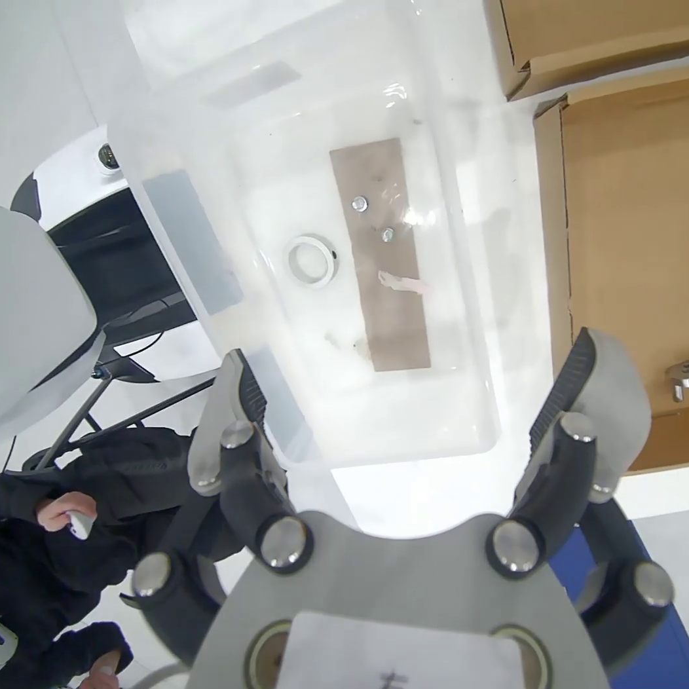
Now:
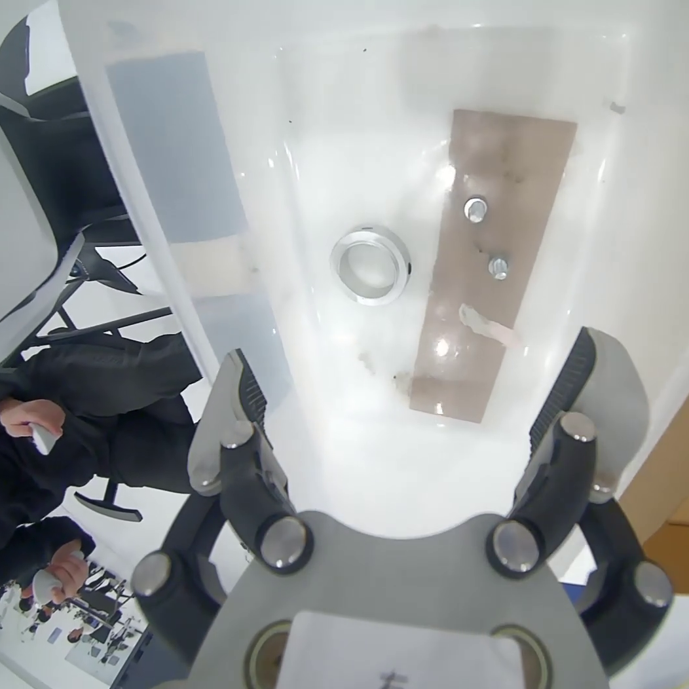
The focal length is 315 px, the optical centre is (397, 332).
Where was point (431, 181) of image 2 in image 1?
[330, 196]
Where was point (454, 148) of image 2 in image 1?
[336, 172]
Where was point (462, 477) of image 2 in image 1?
[439, 427]
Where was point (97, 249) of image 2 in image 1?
[116, 348]
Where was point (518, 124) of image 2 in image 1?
[366, 148]
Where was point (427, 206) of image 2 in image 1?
[332, 211]
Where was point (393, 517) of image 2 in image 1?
[401, 495]
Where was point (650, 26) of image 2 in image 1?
[416, 72]
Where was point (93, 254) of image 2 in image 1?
[113, 354]
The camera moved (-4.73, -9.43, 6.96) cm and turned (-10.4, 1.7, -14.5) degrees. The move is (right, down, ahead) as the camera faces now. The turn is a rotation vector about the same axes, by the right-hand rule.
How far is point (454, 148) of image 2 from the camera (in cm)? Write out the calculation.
In image 1: (336, 172)
Lens distortion: small
With the camera's turn undone = (336, 172) rotated by (10.4, -1.7, 14.5) degrees = (373, 78)
Disparity in x = 373 - 454 = -81 px
Pixels from centre = 373 - 397 = -24 px
Depth = (focal length * move right - pixels from centre * move ahead) / disparity = (315 * (-4.73) - (-24) * 6.96) / (-81) = (-1489.95 - (-167.04)) / (-81) = -1322.91 / (-81) = 16.3 cm
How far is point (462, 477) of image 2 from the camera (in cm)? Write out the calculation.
In image 1: (439, 427)
Lens distortion: small
With the camera's turn undone = (439, 427) rotated by (10.4, -1.7, 14.5) degrees = (411, 374)
Disparity in y = 374 - 477 = -103 px
Pixels from centre = 374 - 332 = 42 px
Depth = (focal length * move down - pixels from centre * move ahead) / disparity = (315 * (-9.43) - 42 * 6.96) / (-103) = (-2970.45 - 292.32) / (-103) = -3262.77 / (-103) = 31.7 cm
